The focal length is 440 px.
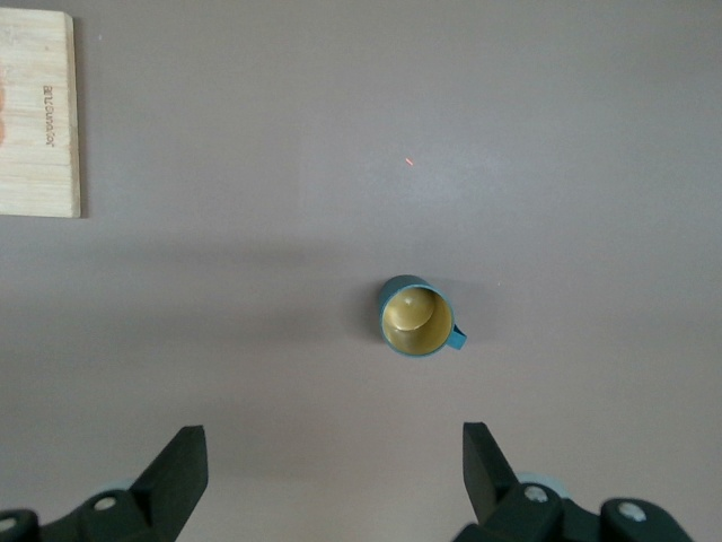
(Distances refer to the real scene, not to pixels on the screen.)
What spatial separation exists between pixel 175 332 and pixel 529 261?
47.3 cm

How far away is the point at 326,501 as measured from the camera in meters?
0.61

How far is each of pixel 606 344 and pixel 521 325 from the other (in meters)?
0.12

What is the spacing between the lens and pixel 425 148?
544 mm

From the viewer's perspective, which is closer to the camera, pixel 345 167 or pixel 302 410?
pixel 345 167

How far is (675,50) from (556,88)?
5.88 inches

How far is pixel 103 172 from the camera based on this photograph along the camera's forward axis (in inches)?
21.49

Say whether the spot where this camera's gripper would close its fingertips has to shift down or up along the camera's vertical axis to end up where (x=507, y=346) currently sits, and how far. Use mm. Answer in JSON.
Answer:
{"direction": "down", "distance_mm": 38}

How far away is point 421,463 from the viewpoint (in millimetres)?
604

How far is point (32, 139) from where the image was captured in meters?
0.53

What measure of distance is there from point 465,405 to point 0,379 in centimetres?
62.8

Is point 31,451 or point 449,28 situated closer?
point 449,28

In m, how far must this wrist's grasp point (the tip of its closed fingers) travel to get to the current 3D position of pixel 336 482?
0.50

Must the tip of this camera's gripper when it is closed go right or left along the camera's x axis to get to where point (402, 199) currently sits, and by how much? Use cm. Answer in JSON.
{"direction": "right", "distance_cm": 6.0}

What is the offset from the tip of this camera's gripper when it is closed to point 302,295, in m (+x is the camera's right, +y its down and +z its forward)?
(-0.068, -0.031, 0.406)

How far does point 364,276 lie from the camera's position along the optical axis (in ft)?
1.86

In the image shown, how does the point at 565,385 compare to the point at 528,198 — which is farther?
the point at 565,385

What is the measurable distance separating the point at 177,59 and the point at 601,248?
22.97 inches

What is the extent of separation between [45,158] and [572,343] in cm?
71.0

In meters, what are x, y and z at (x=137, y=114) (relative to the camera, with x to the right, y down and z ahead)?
(-0.281, -0.196, 0.537)

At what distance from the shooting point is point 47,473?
0.60 metres

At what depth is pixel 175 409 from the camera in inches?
23.25

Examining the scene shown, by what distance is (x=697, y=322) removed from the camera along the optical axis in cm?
57.7

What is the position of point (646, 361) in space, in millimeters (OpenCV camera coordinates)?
(383, 120, 585)

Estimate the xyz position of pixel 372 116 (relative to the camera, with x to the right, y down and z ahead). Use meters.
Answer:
(0.011, -0.192, 0.538)
